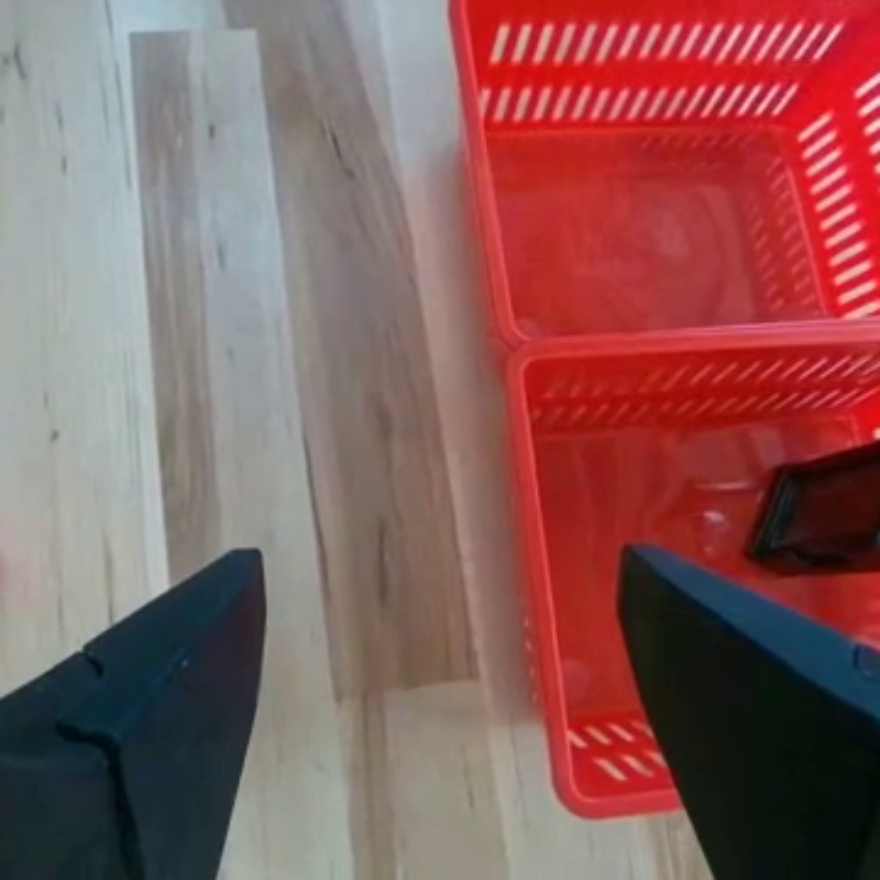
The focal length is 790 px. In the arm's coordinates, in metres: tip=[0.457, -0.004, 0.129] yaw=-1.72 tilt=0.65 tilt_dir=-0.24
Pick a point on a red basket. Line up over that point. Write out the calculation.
Red basket: at (734, 169)
Going straight down, the gripper lands at: (384, 626)
Gap right in the image: about 0.129 m
Gap up in the image: about 0.165 m
Image right, in the arm's axes = (cos(yaw), sin(yaw)) = (cos(-1.72), sin(-1.72)) = (-0.149, -0.989)
Image up, in the arm's axes = (-sin(yaw), cos(yaw)) = (0.989, -0.149)
Move = gap right * image right + gap up * image up = 0.129 * (-0.149, -0.989) + 0.165 * (0.989, -0.149) = (0.144, -0.152) m
New position = tip + move = (0.457, -0.004) + (0.144, -0.152) = (0.601, -0.156) m
Length of the move = sqrt(0.144^2 + (-0.152)^2) = 0.209 m
Already lined up (within 0.02 m)? 0.209 >= 0.02, so no
